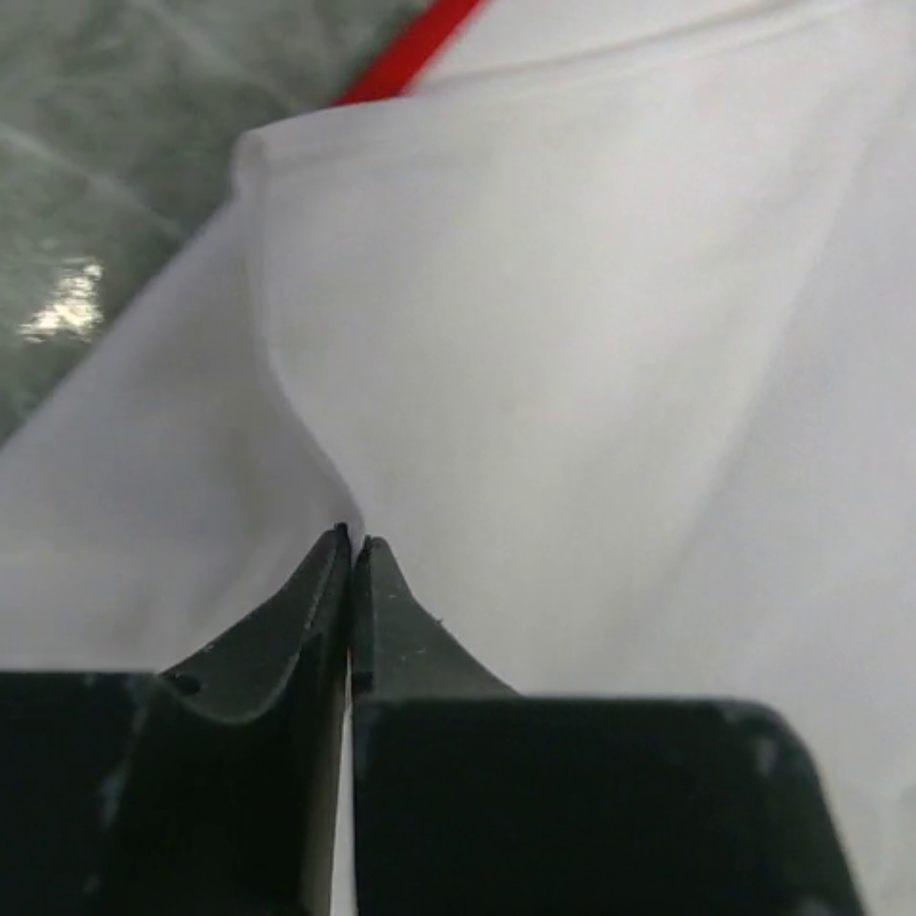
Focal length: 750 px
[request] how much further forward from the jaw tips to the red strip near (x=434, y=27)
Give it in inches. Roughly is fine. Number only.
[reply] 3
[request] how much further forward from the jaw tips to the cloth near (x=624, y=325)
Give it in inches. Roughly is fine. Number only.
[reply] 2
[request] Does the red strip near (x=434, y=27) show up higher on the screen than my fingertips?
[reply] yes
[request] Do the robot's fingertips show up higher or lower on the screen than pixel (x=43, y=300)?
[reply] lower
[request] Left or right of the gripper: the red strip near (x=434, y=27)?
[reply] right
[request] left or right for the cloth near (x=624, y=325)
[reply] right
